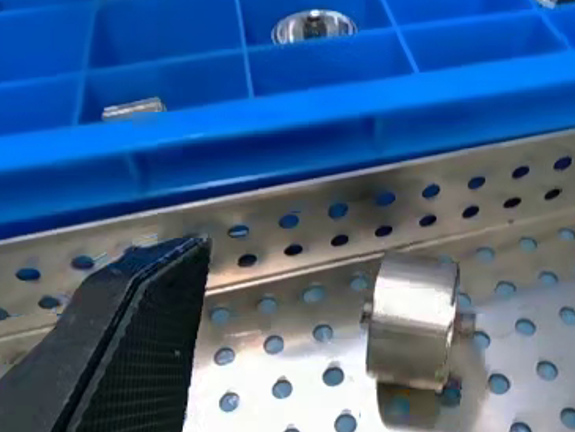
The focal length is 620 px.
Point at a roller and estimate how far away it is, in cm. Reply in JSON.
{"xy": [413, 319], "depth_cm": 14.9}
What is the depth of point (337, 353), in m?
0.177
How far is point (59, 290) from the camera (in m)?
0.174
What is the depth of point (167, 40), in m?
0.254
